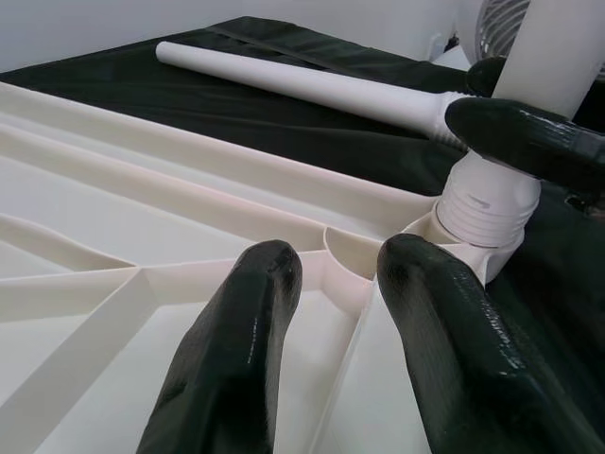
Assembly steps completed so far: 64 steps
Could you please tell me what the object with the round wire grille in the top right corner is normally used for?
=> It is normally used to blow air and keep people cool.
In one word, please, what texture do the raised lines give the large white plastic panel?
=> Ribbed
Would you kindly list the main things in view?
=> White ribbed panel, white tubes, dark cloth, fan, black gripper fingers
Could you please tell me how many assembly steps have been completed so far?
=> 64 steps
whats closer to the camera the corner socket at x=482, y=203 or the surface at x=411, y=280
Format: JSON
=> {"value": "surface at x=411, y=280"}
